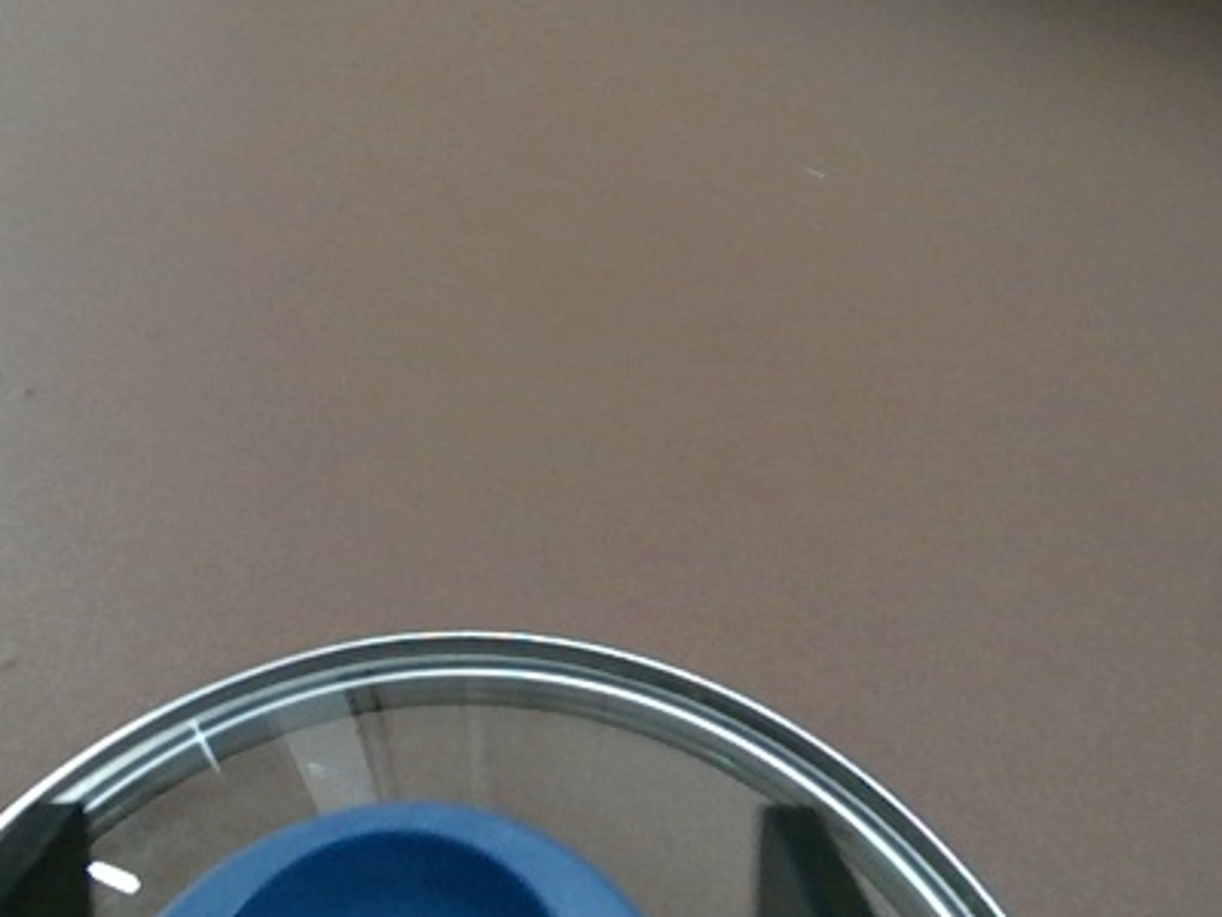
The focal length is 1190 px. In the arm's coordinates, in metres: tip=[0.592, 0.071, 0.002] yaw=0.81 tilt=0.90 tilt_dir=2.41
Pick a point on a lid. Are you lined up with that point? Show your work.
Lid: at (618, 756)
Where the gripper would land, going straight down: (427, 837)
Offset right in the image ≈ 0.028 m
Offset up in the image ≈ 0.023 m
Image right, in the arm's axes = (cos(yaw), sin(yaw)) = (cos(0.81), sin(0.81)) = (0.689, 0.724)
Image up, in the arm's axes = (-sin(yaw), cos(yaw)) = (-0.724, 0.689)
Move = offset right × image right + offset up × image up = 0.028 × (0.689, 0.724) + 0.023 × (-0.724, 0.689) = (0.003, 0.036) m
Target = tip + move = (0.592, 0.071) + (0.003, 0.036) = (0.595, 0.107) m
Distance to move = √(0.003² + 0.036²) = 0.036 m
Lined up (within 0.02 m)? 0.036 ≥ 0.02, so no
